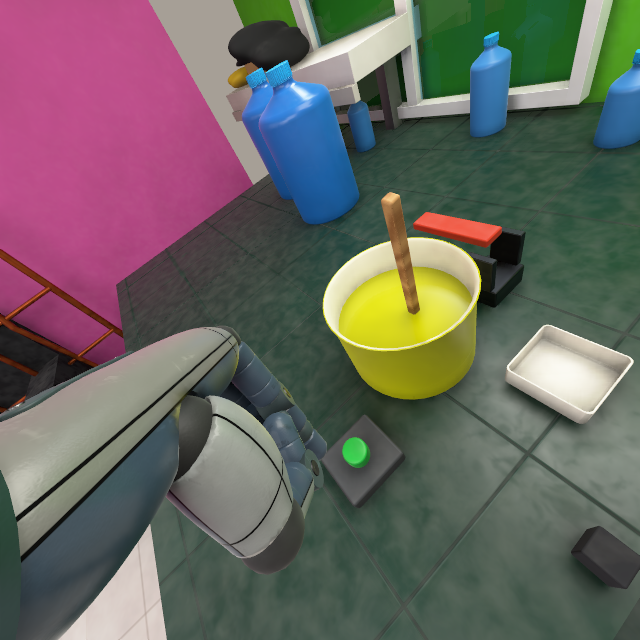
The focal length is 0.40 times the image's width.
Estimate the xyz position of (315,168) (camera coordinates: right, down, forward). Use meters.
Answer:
(-0.015, -0.520, 0.950)

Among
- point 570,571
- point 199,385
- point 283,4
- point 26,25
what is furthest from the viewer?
point 283,4

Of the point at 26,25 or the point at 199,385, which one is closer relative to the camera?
the point at 199,385

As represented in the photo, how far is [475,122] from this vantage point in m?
1.04

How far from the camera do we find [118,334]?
1.68 m

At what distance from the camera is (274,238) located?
47.22 inches

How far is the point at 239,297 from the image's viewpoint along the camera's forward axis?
3.323 feet

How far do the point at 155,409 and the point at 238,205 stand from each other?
1.78 meters

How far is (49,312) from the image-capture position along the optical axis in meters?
1.56

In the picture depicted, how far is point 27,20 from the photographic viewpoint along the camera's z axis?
1108 mm

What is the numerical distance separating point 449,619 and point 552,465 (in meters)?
0.25

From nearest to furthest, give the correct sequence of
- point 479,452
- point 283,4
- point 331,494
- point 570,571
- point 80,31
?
point 570,571 < point 479,452 < point 331,494 < point 80,31 < point 283,4

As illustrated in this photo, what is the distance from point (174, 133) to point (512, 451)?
1.98 m

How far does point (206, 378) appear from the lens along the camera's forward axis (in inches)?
3.46

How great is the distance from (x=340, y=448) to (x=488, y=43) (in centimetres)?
129.4

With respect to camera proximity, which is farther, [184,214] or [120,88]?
[184,214]

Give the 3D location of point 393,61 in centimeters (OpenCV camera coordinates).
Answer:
(34.1, -120.0, 128.4)

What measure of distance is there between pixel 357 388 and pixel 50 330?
75.57 inches

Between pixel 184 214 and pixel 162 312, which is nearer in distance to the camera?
pixel 162 312

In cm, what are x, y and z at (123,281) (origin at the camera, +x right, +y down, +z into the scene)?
(-112.2, -22.0, 158.0)

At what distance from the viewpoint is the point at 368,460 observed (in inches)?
18.42

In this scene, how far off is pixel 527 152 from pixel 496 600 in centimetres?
114.5

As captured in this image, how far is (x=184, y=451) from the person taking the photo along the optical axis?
0.227ft
